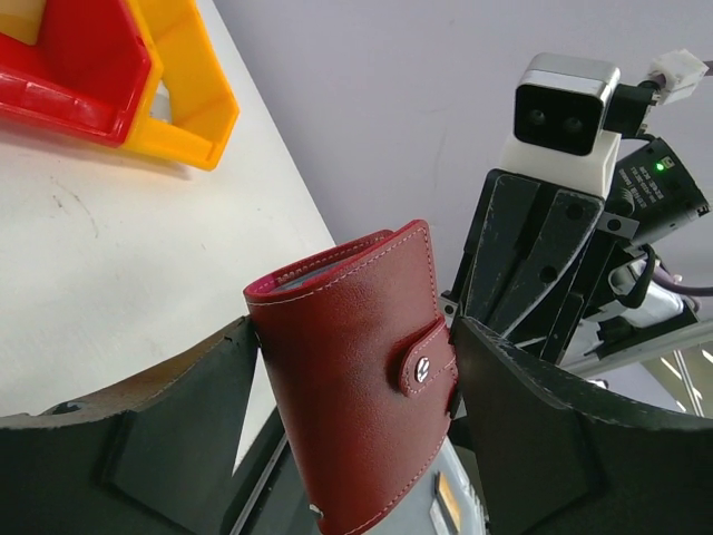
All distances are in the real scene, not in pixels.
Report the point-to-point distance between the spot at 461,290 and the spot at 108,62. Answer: about 29.6 cm
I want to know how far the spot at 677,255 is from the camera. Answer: about 71.9 cm
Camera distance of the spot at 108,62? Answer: about 31.1 cm
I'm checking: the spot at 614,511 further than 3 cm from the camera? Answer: yes
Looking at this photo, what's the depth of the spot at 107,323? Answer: about 28.9 cm
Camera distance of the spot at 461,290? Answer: about 27.1 cm
